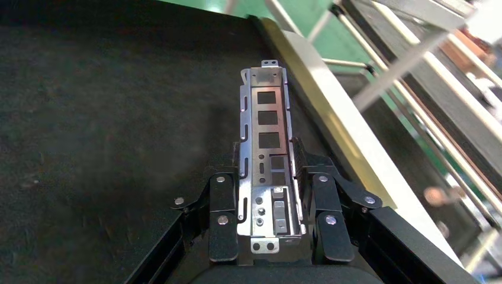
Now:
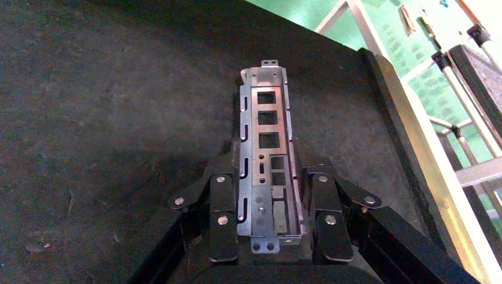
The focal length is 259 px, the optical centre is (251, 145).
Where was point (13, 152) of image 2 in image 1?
out of view
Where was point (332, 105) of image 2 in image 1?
[229, 64]
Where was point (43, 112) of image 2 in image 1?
out of view
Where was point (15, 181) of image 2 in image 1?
out of view
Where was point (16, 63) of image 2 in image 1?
out of view
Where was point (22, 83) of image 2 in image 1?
out of view
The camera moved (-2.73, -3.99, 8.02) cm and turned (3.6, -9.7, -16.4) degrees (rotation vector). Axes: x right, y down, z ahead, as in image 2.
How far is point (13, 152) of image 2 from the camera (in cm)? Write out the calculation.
Match in image 1: out of view, so can't triangulate
Depth by eye ≈ 12.0 cm
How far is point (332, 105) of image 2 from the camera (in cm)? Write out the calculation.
Match in image 1: (229, 64)
Lens distortion: small
Corrected for the turn = (229, 64) rotated by (-3.6, 9.7, 16.4) degrees = (294, 84)
Parallax in x = 294 - 332 = -38 px
Pixels from centre = 294 - 251 = 43 px
Depth = (focal length * move right - pixels from centre * move ahead) / parallax = (259 * (-2.73) - 43 * 8.02) / (-38) = (-707.07 - 344.86) / (-38) = -1051.93 / (-38) = 27.7 cm
